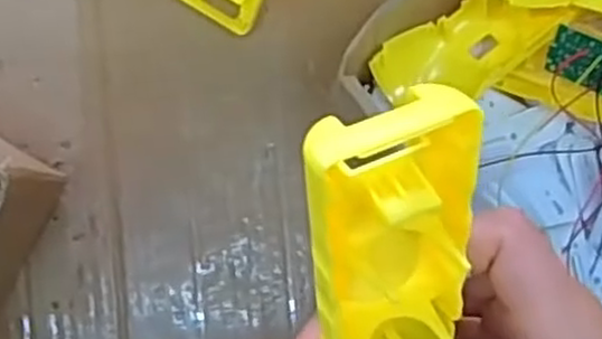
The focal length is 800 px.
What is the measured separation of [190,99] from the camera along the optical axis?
425mm

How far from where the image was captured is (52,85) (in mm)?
430

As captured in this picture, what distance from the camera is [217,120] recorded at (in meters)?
0.424

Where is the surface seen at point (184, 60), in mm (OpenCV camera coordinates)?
(-59, -54, 428)

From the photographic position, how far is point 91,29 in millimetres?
436

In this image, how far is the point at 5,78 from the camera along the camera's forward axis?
43.0 centimetres

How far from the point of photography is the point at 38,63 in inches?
17.03

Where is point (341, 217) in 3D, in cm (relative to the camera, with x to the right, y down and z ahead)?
(1.0, 1.2, 18.8)

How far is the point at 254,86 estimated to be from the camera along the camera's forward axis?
424mm

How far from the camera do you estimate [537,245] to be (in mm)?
227

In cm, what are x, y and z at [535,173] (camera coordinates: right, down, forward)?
(12.1, 0.2, 40.3)

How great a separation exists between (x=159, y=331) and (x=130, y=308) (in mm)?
19

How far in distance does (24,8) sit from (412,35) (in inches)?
7.92

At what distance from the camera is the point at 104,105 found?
0.429m

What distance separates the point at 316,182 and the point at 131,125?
26.5 centimetres
